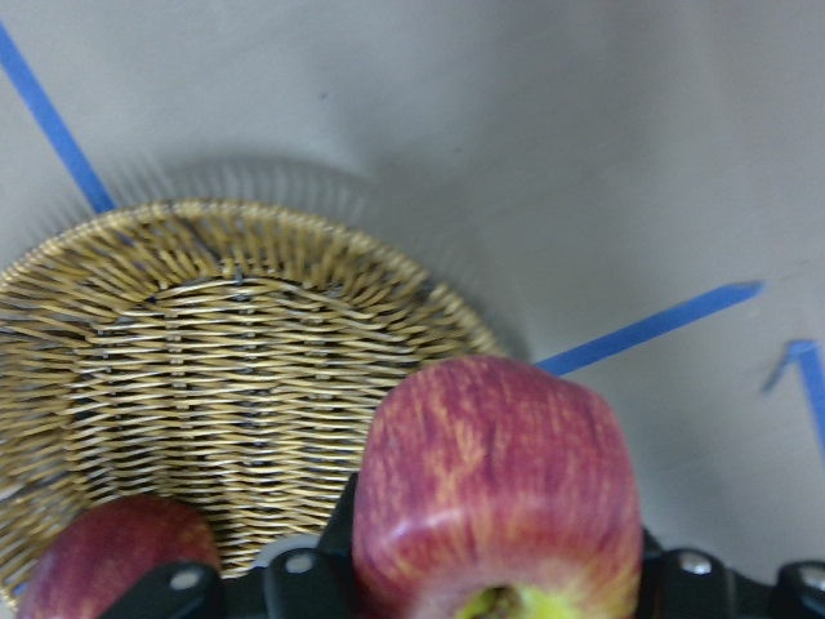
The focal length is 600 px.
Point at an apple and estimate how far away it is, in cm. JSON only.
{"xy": [496, 495], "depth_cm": 10.5}
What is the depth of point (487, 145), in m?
0.244
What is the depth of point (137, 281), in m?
0.252
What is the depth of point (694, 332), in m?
0.268
